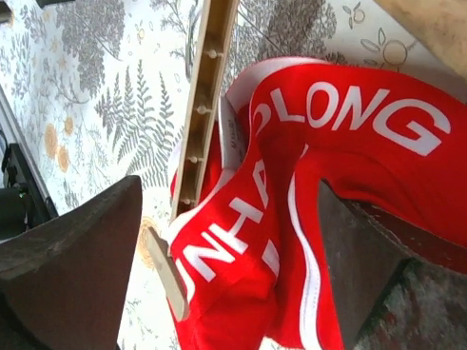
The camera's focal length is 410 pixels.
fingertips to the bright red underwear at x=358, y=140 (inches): 1.9
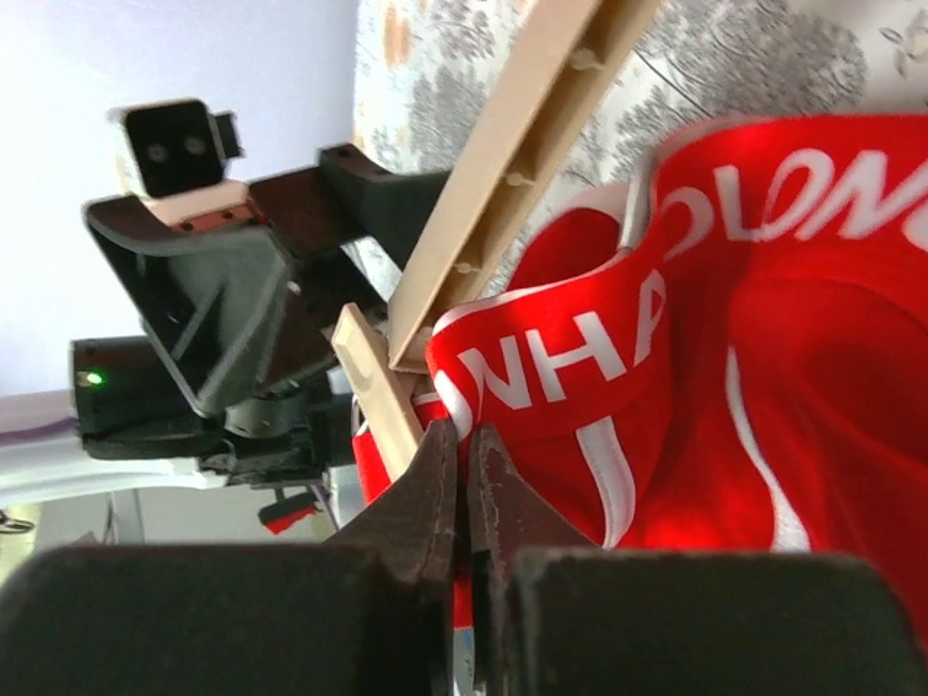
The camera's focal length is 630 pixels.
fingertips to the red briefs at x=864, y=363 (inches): 3.5
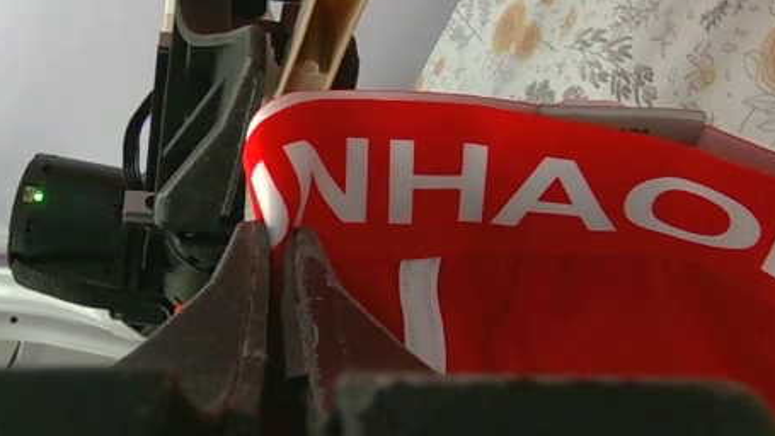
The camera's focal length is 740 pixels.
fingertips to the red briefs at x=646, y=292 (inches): 3.2
